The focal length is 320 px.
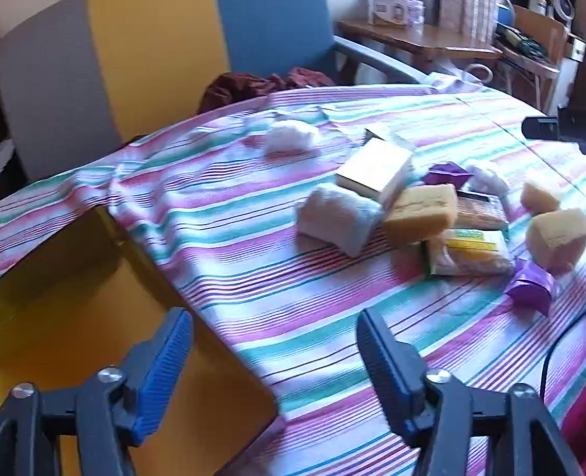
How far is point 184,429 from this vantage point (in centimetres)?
19.1

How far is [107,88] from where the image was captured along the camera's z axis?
0.74 metres

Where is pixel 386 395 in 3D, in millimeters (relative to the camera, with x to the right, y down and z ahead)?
(27, 45, 81)

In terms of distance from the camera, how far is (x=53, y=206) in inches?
14.74

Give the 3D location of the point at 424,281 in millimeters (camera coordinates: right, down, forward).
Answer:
(123, 41, 276)

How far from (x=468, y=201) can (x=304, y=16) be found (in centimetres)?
85.6

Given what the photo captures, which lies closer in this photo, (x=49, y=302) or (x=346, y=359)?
(x=346, y=359)

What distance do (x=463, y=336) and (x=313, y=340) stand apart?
0.13 metres

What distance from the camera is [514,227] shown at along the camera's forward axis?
0.32m

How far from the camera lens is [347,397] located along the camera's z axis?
205 mm

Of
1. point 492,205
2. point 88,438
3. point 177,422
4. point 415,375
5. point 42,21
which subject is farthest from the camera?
point 42,21

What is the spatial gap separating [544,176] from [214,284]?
440 mm

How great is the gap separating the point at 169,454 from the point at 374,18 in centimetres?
139.6

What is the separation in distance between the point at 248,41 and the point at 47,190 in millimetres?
723

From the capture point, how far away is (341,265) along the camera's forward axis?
29.4cm

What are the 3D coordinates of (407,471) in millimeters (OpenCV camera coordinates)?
(80, 158, 161)

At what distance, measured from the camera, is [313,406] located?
0.20 meters

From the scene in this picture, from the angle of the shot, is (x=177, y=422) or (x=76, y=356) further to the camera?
(x=76, y=356)

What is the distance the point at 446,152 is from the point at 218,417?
0.45m

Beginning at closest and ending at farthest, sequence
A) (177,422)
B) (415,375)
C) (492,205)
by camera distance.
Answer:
(415,375)
(177,422)
(492,205)

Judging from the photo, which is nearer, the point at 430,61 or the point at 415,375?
the point at 415,375

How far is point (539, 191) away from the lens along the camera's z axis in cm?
31.5

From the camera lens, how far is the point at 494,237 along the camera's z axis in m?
0.28
